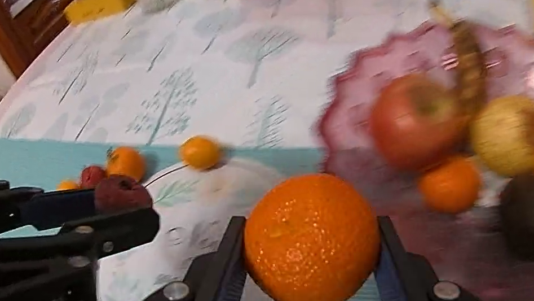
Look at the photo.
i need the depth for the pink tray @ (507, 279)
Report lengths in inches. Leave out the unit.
6.8
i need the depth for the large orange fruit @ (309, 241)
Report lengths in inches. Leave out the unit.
3.7
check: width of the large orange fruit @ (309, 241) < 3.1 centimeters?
No.
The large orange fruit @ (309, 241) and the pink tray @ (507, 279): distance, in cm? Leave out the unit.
15.6
